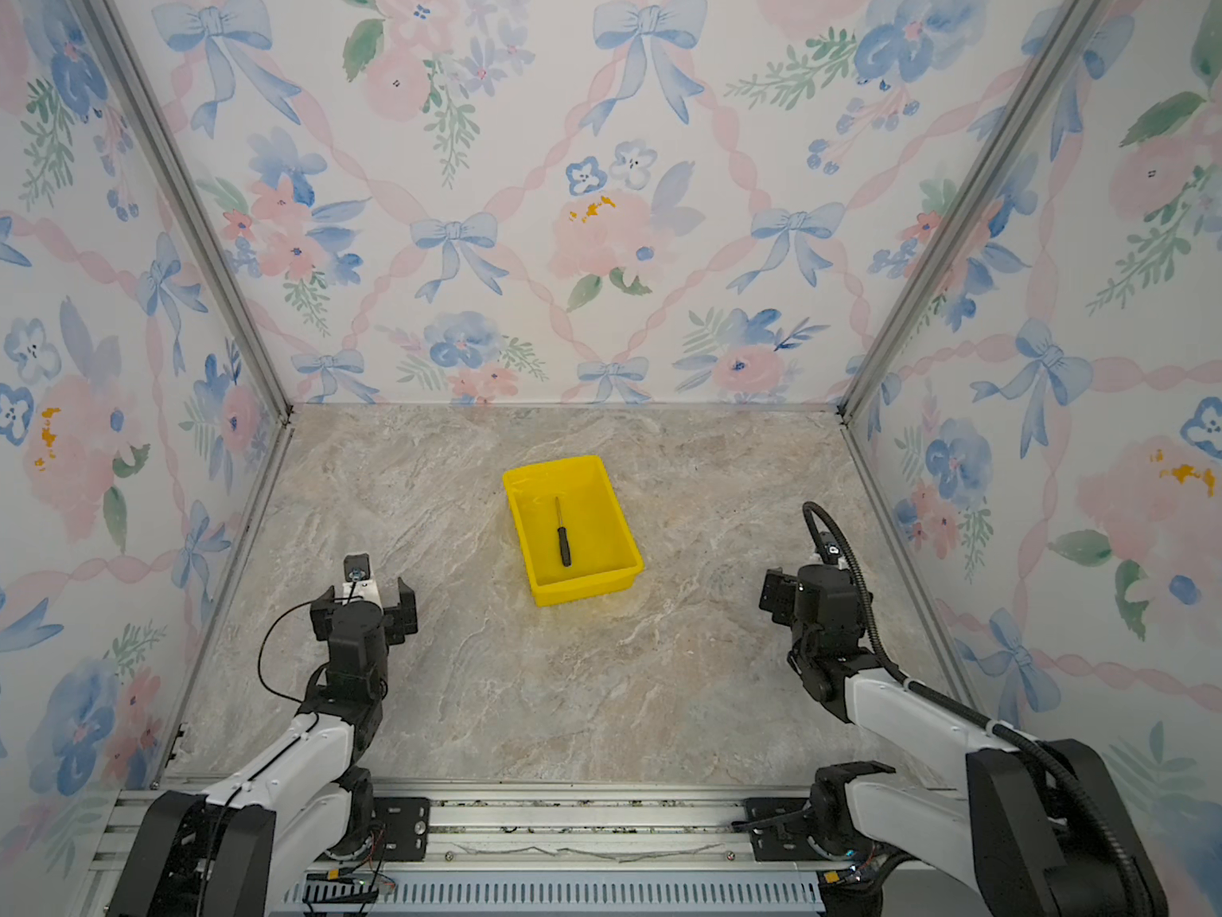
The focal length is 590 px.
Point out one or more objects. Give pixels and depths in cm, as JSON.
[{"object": "black screwdriver", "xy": [562, 531], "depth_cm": 102.6}, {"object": "yellow plastic bin", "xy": [606, 557], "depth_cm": 98.8}]
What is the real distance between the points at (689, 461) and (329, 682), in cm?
75.5
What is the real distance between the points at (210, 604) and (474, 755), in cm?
53.0
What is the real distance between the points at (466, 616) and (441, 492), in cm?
25.1
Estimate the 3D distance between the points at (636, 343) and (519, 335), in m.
0.22
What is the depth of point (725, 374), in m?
1.20
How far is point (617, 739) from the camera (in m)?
0.83
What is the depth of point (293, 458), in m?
1.15
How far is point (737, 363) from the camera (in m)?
1.18
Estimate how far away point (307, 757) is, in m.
0.55
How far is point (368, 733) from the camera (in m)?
0.66
